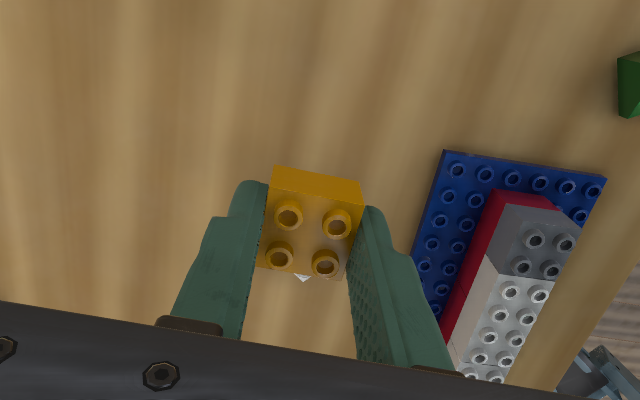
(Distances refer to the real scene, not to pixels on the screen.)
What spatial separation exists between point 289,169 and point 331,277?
4.1 cm

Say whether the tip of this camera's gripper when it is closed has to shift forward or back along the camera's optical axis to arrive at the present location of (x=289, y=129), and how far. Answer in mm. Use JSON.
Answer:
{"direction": "forward", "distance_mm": 71}

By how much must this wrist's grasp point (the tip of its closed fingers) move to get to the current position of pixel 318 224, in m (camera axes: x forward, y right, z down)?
(-0.016, 0.004, 0.002)

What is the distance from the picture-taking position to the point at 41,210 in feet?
0.794

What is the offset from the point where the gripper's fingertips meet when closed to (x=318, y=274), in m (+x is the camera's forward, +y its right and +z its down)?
(-0.012, 0.004, 0.019)

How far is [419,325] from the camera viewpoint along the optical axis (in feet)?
0.317

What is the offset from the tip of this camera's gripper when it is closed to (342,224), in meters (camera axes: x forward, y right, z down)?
(-0.016, 0.012, 0.002)

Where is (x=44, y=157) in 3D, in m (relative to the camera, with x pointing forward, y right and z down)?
(0.228, -0.152, -0.023)

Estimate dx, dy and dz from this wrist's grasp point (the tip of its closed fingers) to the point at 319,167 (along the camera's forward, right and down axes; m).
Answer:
(0.081, 0.004, -0.025)

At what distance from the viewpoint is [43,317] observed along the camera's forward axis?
58 millimetres

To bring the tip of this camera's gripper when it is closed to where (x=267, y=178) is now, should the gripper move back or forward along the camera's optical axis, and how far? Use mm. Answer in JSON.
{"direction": "forward", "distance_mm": 83}

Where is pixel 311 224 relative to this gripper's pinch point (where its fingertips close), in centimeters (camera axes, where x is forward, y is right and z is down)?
(-1.6, 0.2, 0.2)

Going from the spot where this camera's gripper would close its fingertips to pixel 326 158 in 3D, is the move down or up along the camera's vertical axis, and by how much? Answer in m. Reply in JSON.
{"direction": "up", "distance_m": 0.029}

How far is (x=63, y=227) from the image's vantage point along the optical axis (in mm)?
247

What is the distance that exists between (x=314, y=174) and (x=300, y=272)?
35 millimetres

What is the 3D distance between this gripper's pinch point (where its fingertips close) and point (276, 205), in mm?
22

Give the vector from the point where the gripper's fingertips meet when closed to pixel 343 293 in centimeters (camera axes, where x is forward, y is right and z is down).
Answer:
(12.1, 2.0, 5.6)

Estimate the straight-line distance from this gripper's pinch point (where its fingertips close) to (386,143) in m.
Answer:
0.094

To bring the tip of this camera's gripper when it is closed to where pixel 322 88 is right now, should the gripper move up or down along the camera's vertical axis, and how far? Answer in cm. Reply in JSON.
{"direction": "up", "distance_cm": 6.4}

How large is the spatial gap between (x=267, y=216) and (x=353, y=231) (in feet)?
0.095
